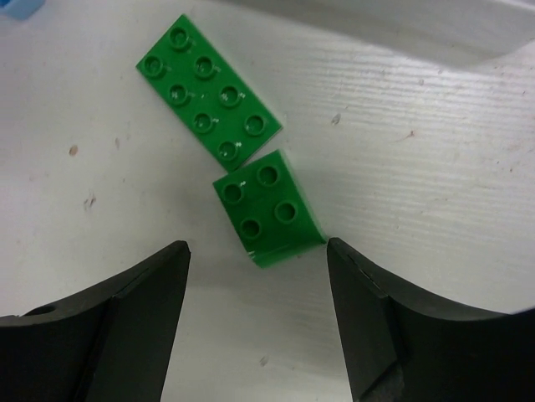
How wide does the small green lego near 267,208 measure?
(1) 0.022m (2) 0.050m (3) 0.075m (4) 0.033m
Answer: 4
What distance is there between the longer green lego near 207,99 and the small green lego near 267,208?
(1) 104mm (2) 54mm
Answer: 2
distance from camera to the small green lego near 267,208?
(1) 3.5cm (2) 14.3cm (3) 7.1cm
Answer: 2
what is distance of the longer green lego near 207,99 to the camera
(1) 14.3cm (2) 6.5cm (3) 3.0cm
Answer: 1
